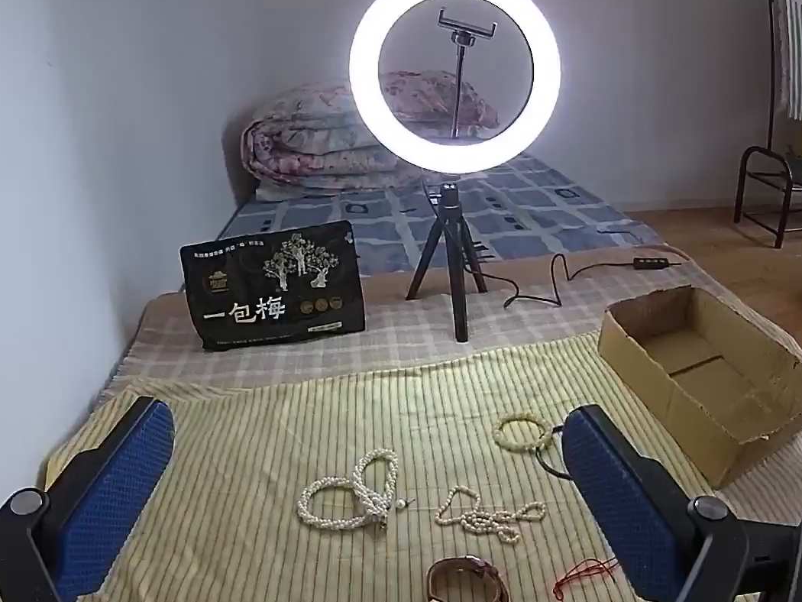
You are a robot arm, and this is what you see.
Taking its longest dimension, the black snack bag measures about 237 mm.
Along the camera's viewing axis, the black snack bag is 624 mm out.
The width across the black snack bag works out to 148 mm.
